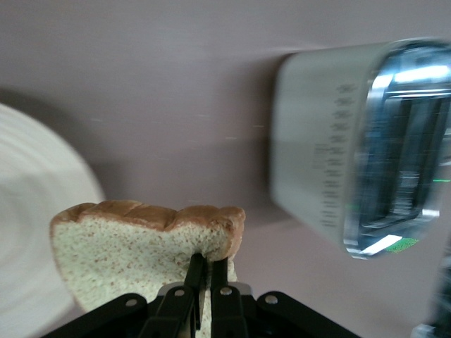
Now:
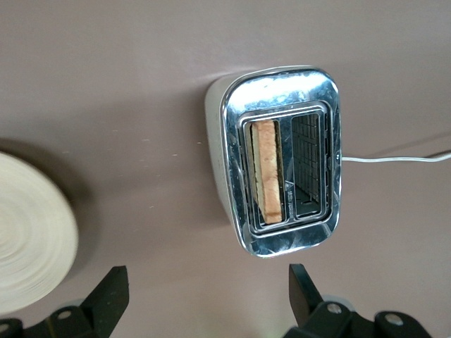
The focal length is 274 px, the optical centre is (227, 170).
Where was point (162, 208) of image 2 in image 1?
[204, 203]
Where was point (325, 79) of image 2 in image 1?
out of view
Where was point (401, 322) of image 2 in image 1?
on the gripper
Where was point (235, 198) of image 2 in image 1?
[359, 189]
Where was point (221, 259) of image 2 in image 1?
[254, 264]
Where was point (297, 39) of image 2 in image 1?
[364, 25]
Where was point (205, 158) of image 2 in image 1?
[260, 145]
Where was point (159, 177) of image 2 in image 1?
[208, 164]
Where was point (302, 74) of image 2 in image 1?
out of view
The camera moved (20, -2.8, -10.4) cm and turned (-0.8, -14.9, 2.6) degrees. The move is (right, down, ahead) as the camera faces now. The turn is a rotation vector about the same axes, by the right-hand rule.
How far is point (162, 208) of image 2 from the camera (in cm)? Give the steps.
Match in image 1: (204, 203)
Lens distortion: small
Corrected for the turn = (204, 203) rotated by (0.8, 14.9, -2.6) degrees = (277, 199)
Parallax in x = 277 - 162 = 115 px
Pixels from centre = 277 - 227 = 50 px
Depth = (focal length * move right - pixels from centre * move ahead) / parallax = (274 * 20 - 50 * (-10.4)) / 115 = (5480 - (-520)) / 115 = 6000 / 115 = 52.2 cm
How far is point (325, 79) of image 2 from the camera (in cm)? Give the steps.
Match in image 1: out of view, so can't triangulate
Depth by eye: about 32.2 cm
